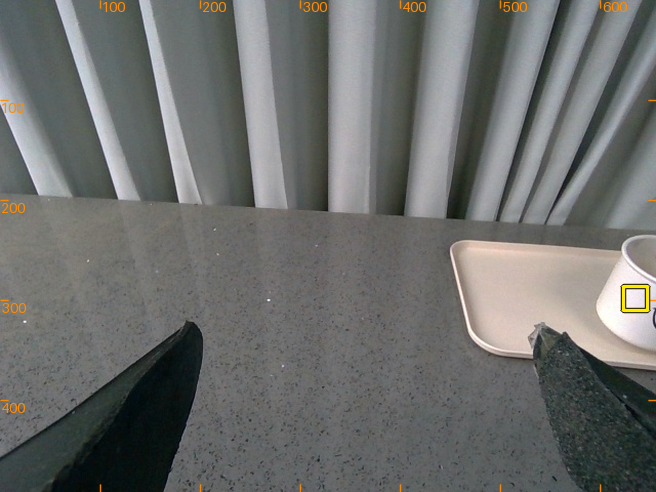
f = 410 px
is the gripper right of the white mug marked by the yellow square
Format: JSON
{"result": false}
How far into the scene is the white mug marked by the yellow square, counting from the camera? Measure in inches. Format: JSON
{"result_in": 15.0}
